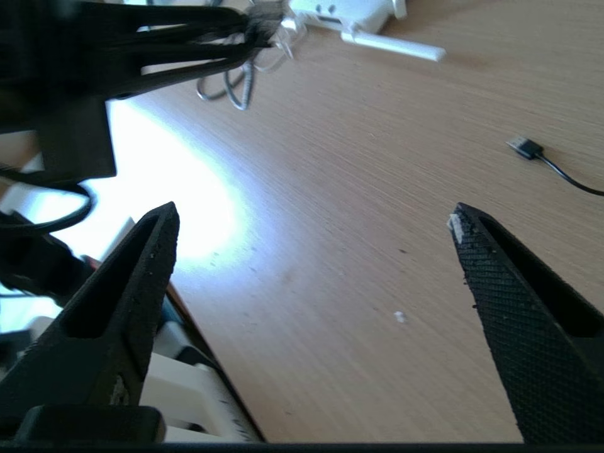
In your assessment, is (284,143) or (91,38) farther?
(284,143)

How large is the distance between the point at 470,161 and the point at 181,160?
0.477 m

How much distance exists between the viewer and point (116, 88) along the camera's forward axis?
174mm

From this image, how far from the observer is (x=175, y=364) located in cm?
41.7

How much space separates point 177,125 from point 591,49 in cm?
62.5

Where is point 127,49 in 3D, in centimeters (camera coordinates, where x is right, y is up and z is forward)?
(-7.5, 7.6, 17.0)

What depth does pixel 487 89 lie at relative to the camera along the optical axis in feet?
1.364

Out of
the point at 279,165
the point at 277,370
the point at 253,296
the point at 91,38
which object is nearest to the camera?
the point at 91,38

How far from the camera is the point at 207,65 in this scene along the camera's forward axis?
0.182 meters

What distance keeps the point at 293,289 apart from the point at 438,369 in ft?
0.566

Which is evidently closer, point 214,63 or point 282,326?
point 214,63

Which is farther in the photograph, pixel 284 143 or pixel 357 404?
pixel 284 143

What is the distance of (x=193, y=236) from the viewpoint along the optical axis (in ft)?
1.924

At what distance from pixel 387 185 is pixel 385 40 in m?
0.189

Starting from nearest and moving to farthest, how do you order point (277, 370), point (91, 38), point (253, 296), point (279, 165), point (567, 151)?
1. point (91, 38)
2. point (567, 151)
3. point (277, 370)
4. point (253, 296)
5. point (279, 165)

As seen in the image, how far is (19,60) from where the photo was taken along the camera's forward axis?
0.491ft

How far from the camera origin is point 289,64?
628 mm

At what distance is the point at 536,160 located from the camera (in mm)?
360

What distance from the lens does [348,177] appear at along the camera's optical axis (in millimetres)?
470

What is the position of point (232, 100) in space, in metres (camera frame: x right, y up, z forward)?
(-0.119, 0.212, 0.680)

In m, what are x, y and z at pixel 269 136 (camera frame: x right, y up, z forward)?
(-0.048, 0.130, 0.583)

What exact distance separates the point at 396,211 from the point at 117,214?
1.802ft

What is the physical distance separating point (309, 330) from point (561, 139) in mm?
287
